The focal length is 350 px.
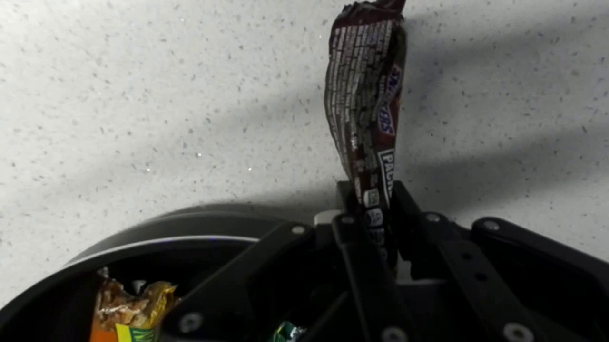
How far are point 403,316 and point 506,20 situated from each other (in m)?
0.19

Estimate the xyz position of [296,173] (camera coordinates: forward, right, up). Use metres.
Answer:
(0.216, -0.007, -0.004)

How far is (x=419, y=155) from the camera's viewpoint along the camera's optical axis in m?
0.22

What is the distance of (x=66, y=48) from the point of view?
0.597 ft

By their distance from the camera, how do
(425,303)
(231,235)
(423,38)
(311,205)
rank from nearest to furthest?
(425,303), (231,235), (423,38), (311,205)

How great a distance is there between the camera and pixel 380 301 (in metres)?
0.08

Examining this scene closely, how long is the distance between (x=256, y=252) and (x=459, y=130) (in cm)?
16.1

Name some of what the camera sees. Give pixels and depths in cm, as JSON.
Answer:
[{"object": "pan", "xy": [199, 223], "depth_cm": 17.7}]

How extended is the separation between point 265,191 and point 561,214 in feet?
0.68

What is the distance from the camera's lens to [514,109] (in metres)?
0.21

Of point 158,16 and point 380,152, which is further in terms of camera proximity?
point 158,16

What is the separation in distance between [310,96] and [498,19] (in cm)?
11.3

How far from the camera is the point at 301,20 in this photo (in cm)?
18.6

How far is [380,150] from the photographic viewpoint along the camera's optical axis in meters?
0.14

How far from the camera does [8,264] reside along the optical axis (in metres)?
0.22

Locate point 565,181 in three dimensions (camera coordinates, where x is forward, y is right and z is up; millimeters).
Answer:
(234, 173, -10)

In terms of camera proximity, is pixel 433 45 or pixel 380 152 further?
pixel 433 45

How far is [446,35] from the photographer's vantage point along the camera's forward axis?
195mm
